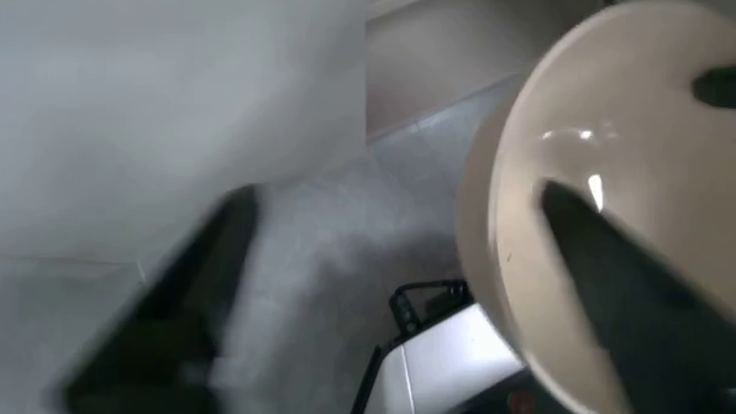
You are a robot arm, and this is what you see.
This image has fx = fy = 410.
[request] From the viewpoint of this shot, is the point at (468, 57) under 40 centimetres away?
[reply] no
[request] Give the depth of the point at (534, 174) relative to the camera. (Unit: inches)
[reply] roughly 7.0 inches
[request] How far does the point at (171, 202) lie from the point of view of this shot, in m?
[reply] roughly 0.429 metres
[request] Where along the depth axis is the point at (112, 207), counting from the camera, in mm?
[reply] roughly 372 millimetres
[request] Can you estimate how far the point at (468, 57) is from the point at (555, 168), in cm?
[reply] roughly 48.5 centimetres
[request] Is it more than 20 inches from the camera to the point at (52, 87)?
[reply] no
